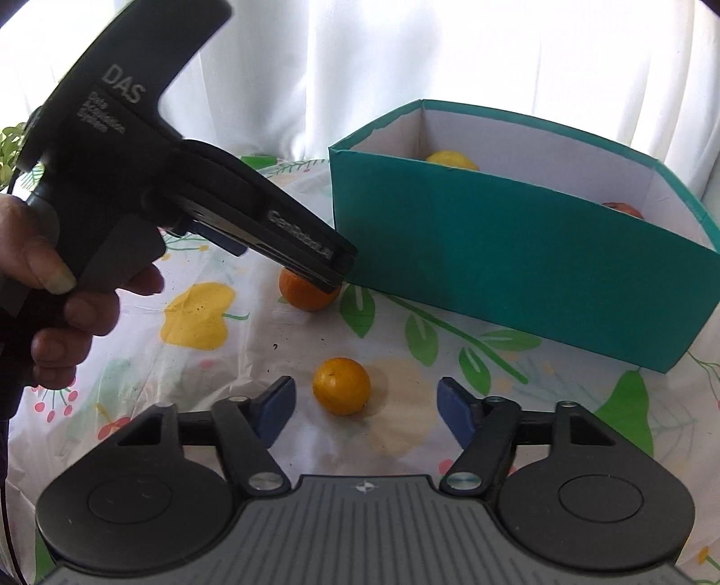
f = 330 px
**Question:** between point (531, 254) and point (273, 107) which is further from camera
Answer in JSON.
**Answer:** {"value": "point (273, 107)"}

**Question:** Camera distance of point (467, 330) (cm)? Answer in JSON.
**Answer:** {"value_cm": 22.3}

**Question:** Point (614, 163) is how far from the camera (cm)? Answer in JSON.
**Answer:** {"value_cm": 26.0}

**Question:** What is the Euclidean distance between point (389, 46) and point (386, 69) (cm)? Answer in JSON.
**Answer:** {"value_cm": 3.4}

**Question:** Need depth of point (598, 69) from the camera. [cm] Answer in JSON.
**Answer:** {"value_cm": 28.8}

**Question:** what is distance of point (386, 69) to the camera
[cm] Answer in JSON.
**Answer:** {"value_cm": 35.4}

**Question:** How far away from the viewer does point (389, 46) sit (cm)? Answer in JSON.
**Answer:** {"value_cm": 32.8}

